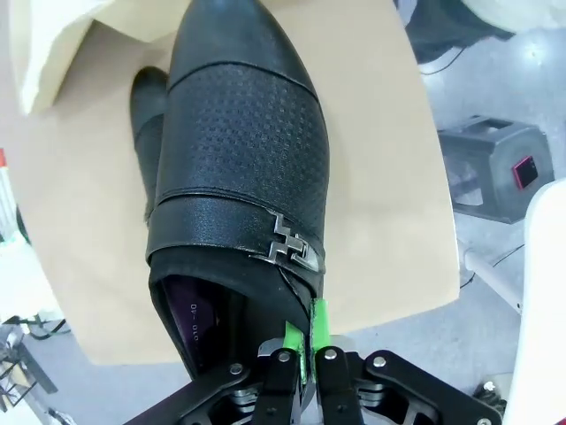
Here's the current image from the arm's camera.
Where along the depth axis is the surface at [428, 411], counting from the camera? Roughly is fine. I'd estimate 0.07 m.
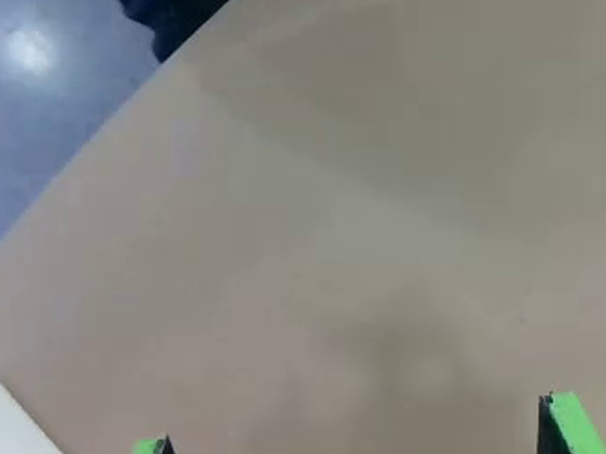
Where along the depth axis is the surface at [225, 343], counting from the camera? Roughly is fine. I'd estimate 0.42 m.
